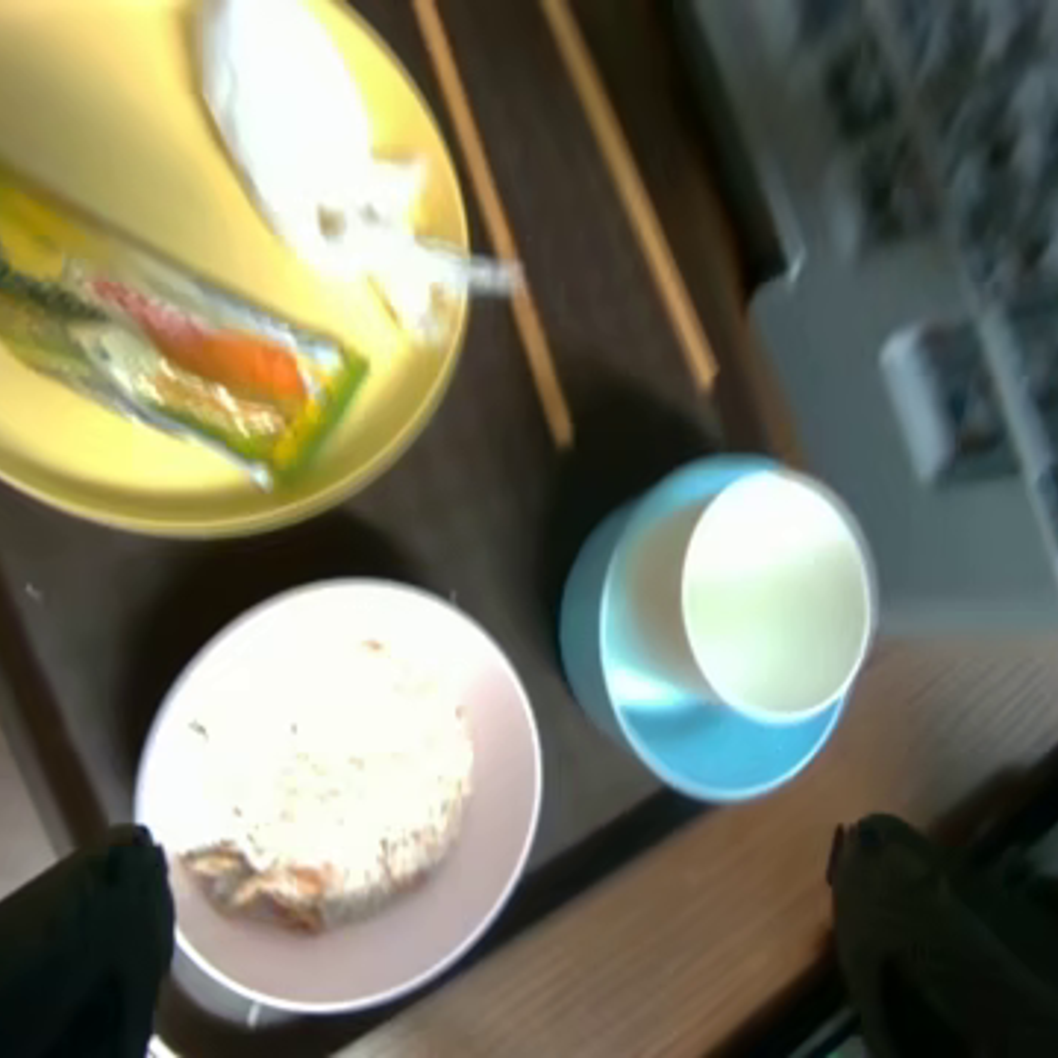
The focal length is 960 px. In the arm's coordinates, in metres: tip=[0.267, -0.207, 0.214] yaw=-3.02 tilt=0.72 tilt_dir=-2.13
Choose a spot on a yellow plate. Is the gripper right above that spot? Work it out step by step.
Yellow plate: pixel (57, 77)
Where the gripper would land: (161, 703)
Offset right in the image ≈ -0.031 m
Offset up in the image ≈ 0.183 m
Image right, in the arm's axes = (cos(yaw), sin(yaw)) = (cos(-3.02), sin(-3.02)) = (-0.993, -0.121)
Image up, in the arm's axes = (-sin(yaw), cos(yaw)) = (0.121, -0.993)
Move = offset right × image right + offset up × image up = -0.031 × (-0.993, -0.121) + 0.183 × (0.121, -0.993) = (0.053, -0.178) m
Target = tip + move = (0.267, -0.207) + (0.053, -0.178) = (0.320, -0.385) m
Length of the move = √(0.053² + (-0.178)²) = 0.186 m
Lined up (within 0.02 m)? 0.186 ≥ 0.02, so no
